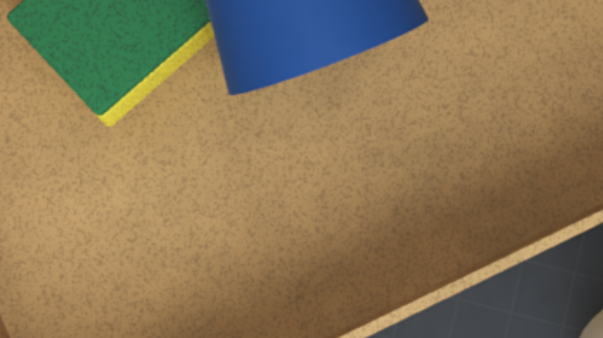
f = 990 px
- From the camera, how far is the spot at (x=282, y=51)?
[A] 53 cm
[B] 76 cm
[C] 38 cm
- [C]
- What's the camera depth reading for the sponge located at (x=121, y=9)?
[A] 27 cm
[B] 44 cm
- [B]
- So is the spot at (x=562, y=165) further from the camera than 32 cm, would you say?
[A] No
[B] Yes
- [B]
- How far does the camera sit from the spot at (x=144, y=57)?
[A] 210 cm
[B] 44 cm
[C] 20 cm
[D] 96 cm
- [B]
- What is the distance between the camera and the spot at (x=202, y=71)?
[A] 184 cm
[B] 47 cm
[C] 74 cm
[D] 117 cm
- [B]
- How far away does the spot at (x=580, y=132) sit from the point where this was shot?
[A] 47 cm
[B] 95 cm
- [A]
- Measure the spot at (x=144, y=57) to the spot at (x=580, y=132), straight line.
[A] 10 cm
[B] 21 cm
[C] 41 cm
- [B]
